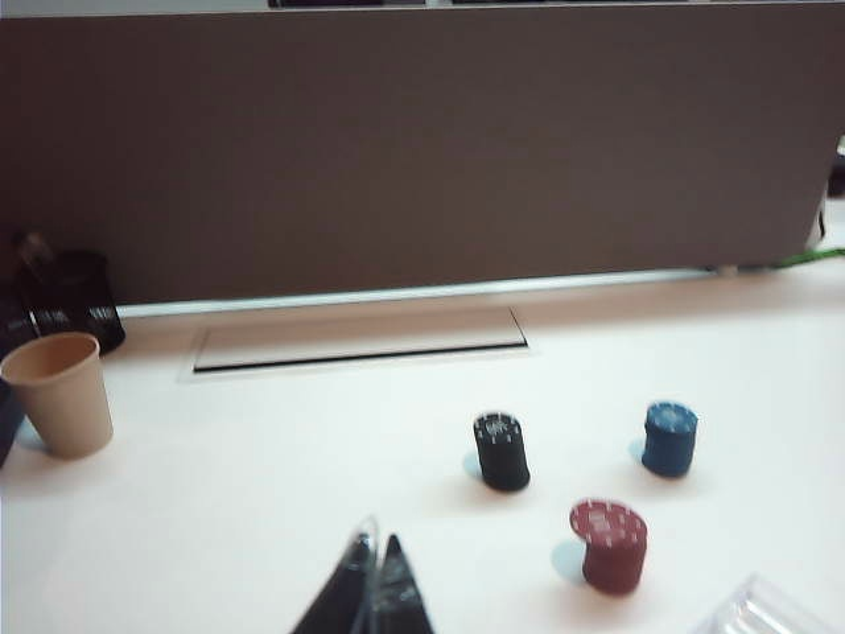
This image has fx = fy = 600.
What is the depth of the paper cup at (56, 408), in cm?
53.6
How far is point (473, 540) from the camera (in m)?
0.455
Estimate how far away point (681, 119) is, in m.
0.699
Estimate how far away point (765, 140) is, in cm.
72.5
